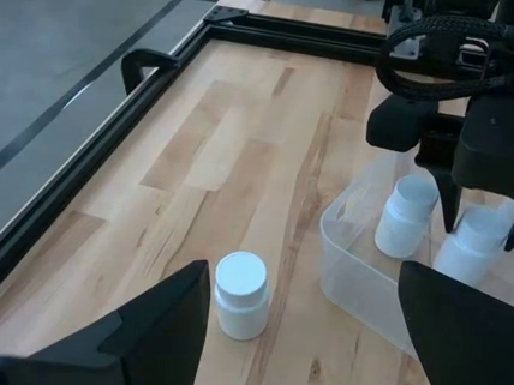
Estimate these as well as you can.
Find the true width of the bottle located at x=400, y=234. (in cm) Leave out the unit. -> 3.9
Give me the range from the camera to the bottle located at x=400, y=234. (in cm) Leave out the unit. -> 35.1
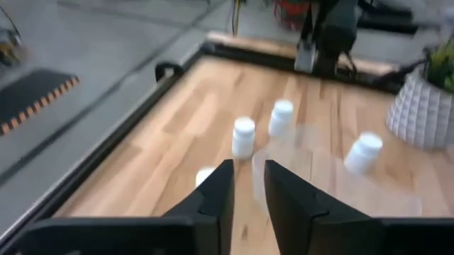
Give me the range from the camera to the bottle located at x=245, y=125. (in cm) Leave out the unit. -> 41.0
